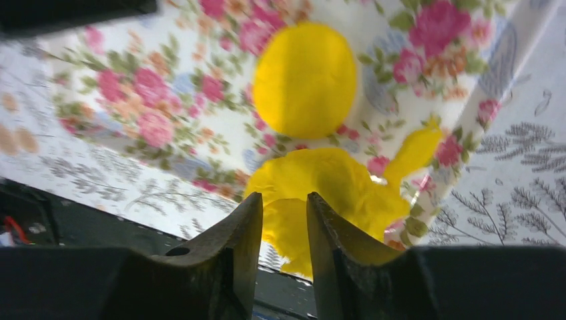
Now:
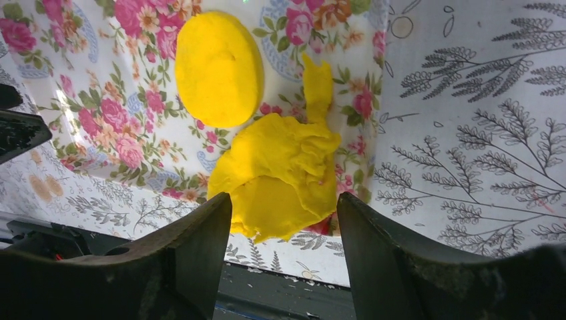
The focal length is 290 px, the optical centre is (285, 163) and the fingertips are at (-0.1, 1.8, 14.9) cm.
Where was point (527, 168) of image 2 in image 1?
[557, 231]
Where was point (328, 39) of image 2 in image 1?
[432, 87]
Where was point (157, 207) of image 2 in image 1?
[167, 191]
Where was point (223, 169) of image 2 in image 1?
[269, 176]
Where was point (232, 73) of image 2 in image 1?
[323, 90]
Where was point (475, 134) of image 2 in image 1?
[526, 196]
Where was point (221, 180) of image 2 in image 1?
[263, 185]
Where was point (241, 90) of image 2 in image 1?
[326, 108]
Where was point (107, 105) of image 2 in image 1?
[144, 75]
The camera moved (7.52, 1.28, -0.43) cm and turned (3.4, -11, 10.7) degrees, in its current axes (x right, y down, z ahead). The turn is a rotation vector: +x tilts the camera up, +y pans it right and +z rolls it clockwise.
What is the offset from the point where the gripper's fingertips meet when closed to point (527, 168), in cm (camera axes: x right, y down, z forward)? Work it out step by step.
Same point in image 1: (557, 231)
Lens distortion: small
Corrected for the turn = (557, 231) rotated by (-3.4, 11, -10.7) degrees = (704, 197)
Parallax in x = 704 - 527 = 177 px
Pixels from centre = 704 - 285 = 419 px
Depth = (focal length * move right - pixels from centre * move ahead) / parallax = (290 * 7.52 - 419 * (-0.43)) / 177 = (2180.8 - (-180.17)) / 177 = 2360.97 / 177 = 13.3 cm
Right of the camera: about 11.3 cm
Down from the camera: about 0.2 cm
Offset = (right, down, depth) - fingertips = (11.3, 0.2, 13.3) - (-0.1, 1.8, 14.9) = (11.4, -1.6, -1.6) cm
Would the fingertips close on that exact spot? no
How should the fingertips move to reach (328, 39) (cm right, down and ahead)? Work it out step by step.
Same point in image 1: (432, 87)
Lens distortion: small
Corrected for the turn = (432, 87) rotated by (-3.4, 11, -10.7) degrees = (489, 63)
Parallax in x = 489 - 328 = 161 px
Pixels from centre = 489 - 285 = 204 px
Depth = (focal length * move right - pixels from centre * move ahead) / parallax = (290 * 7.52 - 204 * (-0.43)) / 161 = (2180.8 - (-87.72)) / 161 = 2268.52 / 161 = 14.1 cm
Right of the camera = (x - centre x) * depth / focal length = (328 - 285) * 14.1 / 290 = 2.1 cm
Down from the camera = (y - centre y) * depth / focal length = (39 - 163) * 14.1 / 290 = -6.0 cm
Offset = (right, down, depth) - fingertips = (2.1, -6.0, 14.1) - (-0.1, 1.8, 14.9) = (2.2, -7.8, -0.8) cm
Would the fingertips close on that exact spot? no
